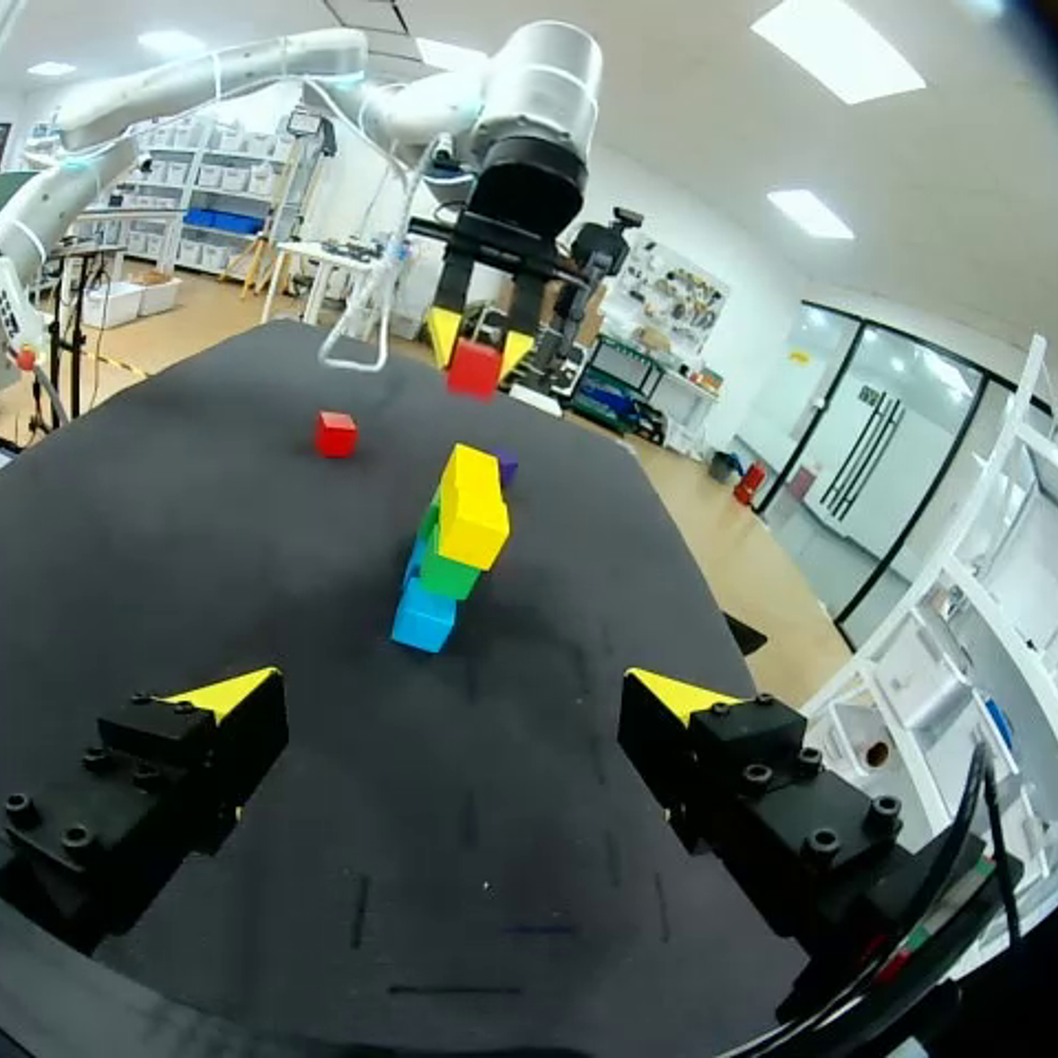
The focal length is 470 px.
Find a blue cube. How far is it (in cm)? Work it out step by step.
Location: (424, 618)
Opposite edges: (400, 608), (453, 624)
Span in pixels = sqrt((453 - 400)**2 + (624 - 608)**2) = 55 px
Real span ~ 3.1 cm
Distance from the camera = focal length * real span / span in pixels = 470 * 3.1 / 55 = 26.5 cm
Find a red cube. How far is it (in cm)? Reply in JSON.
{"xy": [336, 435], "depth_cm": 40.8}
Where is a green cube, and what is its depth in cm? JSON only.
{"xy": [448, 578], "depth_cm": 26.8}
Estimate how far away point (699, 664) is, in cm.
36.9
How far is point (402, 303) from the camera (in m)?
3.967
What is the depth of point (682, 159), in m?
2.887
